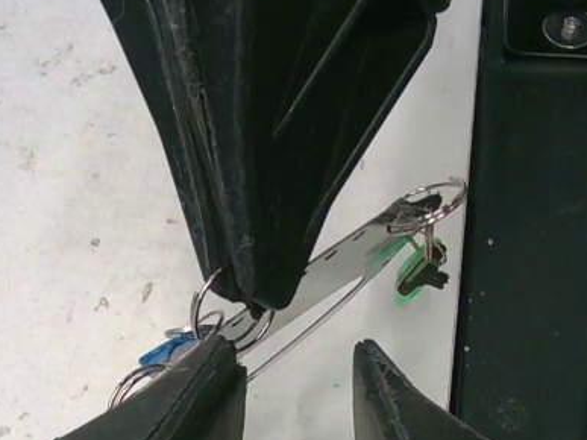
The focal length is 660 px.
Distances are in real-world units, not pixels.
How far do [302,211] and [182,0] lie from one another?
0.05 metres

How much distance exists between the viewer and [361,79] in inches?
6.17

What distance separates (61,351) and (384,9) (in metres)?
0.25

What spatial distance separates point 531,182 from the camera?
338 millimetres

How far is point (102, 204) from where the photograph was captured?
37.1 cm

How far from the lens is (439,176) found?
1.147 ft

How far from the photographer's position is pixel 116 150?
389mm

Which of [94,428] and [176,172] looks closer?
[94,428]

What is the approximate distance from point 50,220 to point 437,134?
0.721ft

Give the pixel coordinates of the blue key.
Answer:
(166,351)

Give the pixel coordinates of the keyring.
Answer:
(343, 260)

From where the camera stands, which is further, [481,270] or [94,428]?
[481,270]

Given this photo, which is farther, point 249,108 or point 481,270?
point 481,270

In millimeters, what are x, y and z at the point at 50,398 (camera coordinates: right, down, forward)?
(-119, 87, 318)

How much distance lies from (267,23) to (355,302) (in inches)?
8.24

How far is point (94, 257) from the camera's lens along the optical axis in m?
0.35

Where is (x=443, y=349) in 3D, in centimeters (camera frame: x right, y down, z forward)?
(7.1, 6.1, 30.2)

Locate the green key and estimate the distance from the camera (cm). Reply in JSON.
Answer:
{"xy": [410, 279], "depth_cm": 31.8}

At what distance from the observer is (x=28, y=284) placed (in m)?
0.35

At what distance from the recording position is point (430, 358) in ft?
0.99
